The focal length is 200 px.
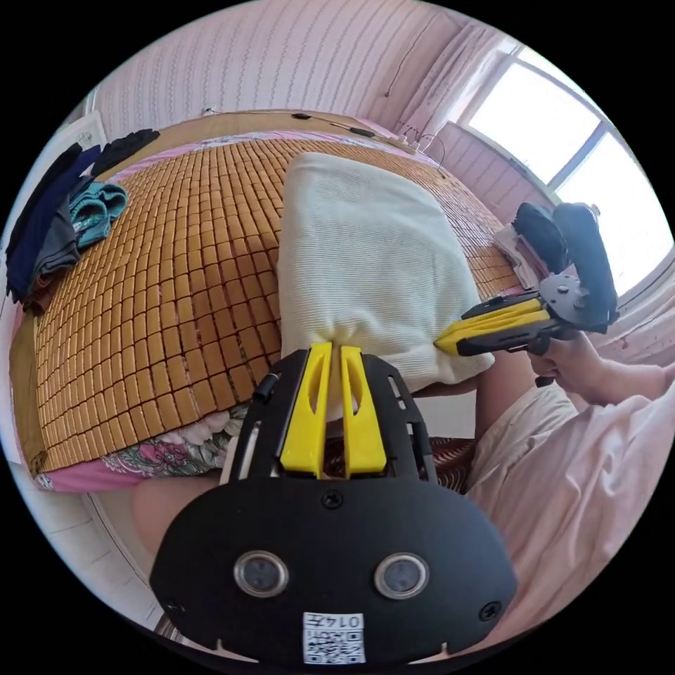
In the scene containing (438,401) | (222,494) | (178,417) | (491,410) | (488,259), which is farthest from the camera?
(438,401)

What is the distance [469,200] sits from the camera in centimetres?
78.9

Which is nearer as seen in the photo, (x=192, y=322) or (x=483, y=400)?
(x=192, y=322)

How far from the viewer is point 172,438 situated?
0.175m

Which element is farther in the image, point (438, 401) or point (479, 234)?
point (438, 401)

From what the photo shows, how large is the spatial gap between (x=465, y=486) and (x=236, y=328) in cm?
47.5

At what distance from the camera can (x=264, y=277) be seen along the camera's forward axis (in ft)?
0.915

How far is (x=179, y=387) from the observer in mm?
195

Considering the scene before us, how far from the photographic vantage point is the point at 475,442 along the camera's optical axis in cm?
34.3

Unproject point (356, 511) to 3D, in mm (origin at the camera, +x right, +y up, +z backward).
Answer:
(4, -46, -43)

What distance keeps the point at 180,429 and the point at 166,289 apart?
0.675 feet

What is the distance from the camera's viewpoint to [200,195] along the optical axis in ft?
1.021

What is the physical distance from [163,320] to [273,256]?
197 millimetres

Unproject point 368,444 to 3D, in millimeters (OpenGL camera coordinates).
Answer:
(10, -37, -67)

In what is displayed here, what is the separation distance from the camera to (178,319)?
8.67 inches

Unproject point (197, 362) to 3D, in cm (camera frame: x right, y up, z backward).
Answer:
(-18.2, -2.2, -21.2)

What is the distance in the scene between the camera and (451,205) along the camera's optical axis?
63.9 cm

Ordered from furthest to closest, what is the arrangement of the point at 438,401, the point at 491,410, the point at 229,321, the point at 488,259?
the point at 438,401, the point at 488,259, the point at 491,410, the point at 229,321

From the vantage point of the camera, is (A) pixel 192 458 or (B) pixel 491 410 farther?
(B) pixel 491 410

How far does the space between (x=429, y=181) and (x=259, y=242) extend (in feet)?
3.032

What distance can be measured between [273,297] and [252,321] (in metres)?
0.047

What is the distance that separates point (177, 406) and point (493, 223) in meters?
1.409

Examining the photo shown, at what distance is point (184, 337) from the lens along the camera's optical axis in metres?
0.217
